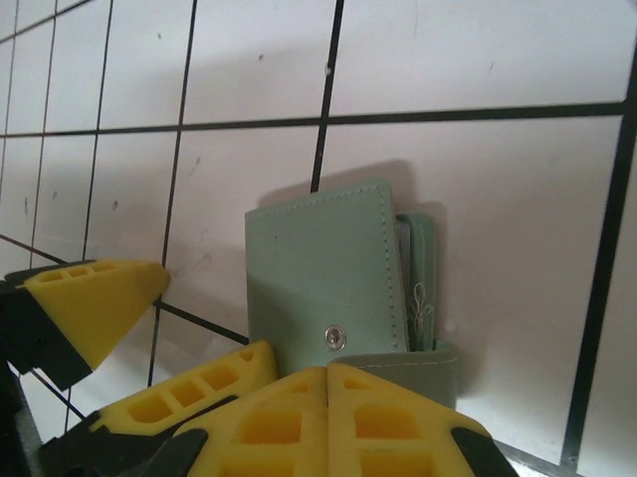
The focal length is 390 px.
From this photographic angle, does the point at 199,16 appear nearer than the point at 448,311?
No

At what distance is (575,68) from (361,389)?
0.105 meters

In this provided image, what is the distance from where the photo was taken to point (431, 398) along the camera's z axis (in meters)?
0.112

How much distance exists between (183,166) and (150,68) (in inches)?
2.94

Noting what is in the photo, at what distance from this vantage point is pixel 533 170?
11.4 centimetres

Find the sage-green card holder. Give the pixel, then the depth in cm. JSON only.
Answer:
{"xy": [318, 268], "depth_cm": 14.0}

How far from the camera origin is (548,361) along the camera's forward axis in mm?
110

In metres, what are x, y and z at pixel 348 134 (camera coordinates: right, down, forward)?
(0.012, -0.042, 0.153)

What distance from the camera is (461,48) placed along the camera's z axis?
0.128m

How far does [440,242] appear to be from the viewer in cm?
13.0

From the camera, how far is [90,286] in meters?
0.193

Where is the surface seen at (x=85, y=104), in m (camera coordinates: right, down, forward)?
(-0.174, -0.103, 0.290)

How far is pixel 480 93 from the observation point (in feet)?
0.406

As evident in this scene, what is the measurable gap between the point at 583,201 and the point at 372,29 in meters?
0.096

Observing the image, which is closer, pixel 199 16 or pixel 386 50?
pixel 386 50

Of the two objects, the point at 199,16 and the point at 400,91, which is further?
the point at 199,16

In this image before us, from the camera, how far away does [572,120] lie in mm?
109

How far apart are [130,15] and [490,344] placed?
0.286 m
